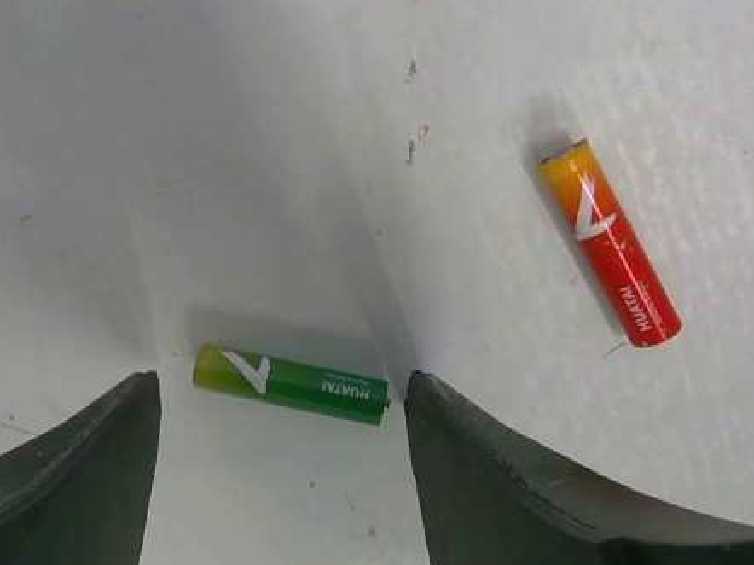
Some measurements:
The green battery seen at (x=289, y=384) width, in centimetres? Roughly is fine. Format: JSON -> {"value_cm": 1}
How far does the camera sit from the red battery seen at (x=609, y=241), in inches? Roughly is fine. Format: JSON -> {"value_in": 5}
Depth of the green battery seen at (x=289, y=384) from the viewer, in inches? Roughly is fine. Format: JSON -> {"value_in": 6}
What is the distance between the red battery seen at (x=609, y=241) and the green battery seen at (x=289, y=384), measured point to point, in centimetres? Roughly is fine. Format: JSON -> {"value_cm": 7}
